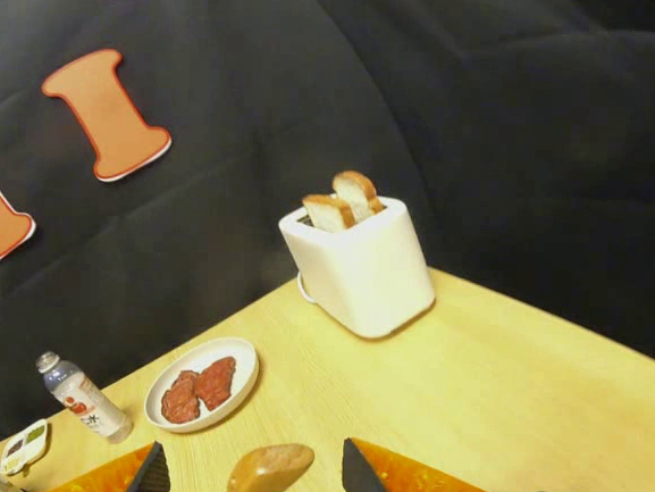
(1) Is the spot at pixel column 334, row 357 more distant from the camera than 35 cm?
Solution: Yes
(2) For the log: distance between the spot at pixel column 326, row 365 and the spot at pixel column 530, row 268? Use cm.
Solution: About 55.4 cm
(3) How far off is the spot at pixel column 1, row 267 from whoever took this picture? Use cm.
Solution: About 50.7 cm
(4) Which one is more in the foreground, the spot at pixel column 326, row 365 or the spot at pixel column 290, row 241?
Solution: The spot at pixel column 326, row 365
(5) Find the distance between the spot at pixel column 224, row 452 and the camera. Use cm.
Solution: About 34.9 cm
(6) Quick one: the spot at pixel column 530, row 268 or the spot at pixel column 58, row 484, which is farther out from the camera?
Solution: The spot at pixel column 530, row 268
